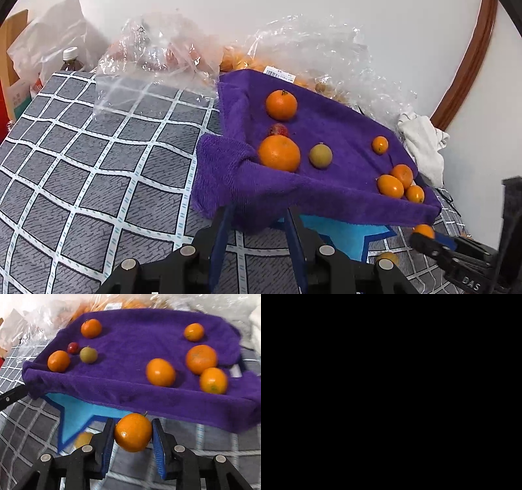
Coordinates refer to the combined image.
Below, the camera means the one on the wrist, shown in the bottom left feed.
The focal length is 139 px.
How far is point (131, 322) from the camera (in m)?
0.275
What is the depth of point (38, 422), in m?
0.160
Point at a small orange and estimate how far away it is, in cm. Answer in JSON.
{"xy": [132, 436], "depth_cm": 9.8}
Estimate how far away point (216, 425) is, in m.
0.125
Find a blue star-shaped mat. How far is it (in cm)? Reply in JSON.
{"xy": [76, 413], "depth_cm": 16.4}
